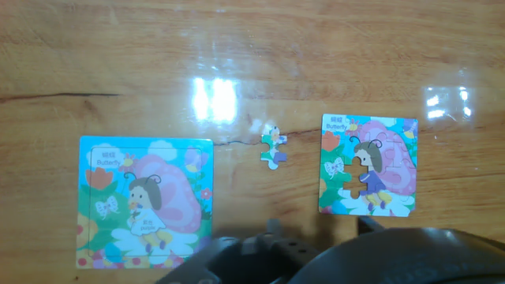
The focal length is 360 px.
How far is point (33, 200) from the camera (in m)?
0.398
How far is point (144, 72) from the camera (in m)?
0.416
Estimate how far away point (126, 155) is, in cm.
40.9
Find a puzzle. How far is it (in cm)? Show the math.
Position in the image: (272, 139)
Edge pixels: (272, 169), (274, 126)
Size in pixels = sqrt((274 - 272)^2 + (169 - 126)^2) = 43 px
Physical size ≈ 5.1 cm
Distance from the camera = focal length * physical size / size in pixels = 360 * 5.1 / 43 = 42.7 cm
